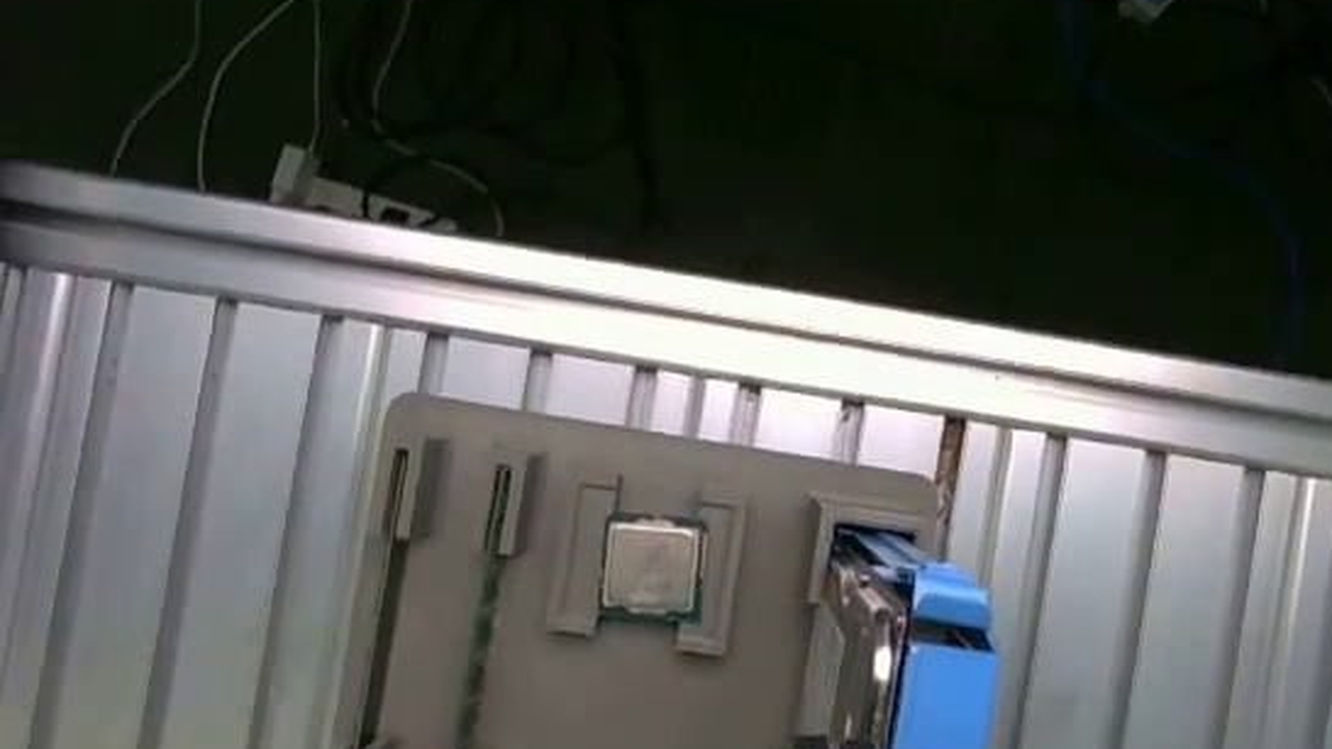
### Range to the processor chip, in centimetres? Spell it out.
thirty-four centimetres

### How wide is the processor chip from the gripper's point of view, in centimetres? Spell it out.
three centimetres

